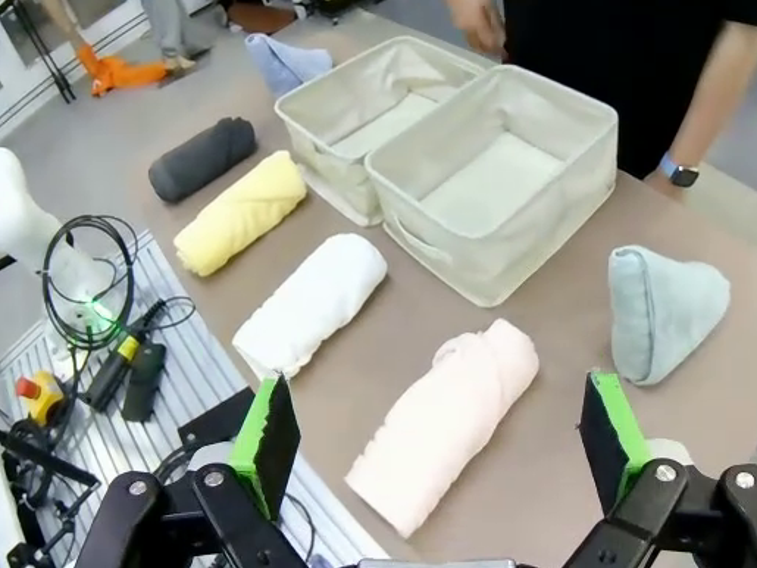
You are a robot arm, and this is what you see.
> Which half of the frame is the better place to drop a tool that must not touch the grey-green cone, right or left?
left
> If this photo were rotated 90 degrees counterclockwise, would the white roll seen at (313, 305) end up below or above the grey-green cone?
below
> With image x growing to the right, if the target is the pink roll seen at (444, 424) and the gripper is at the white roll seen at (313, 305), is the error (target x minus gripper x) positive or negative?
positive
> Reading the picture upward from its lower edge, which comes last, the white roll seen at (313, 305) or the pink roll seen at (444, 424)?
the white roll
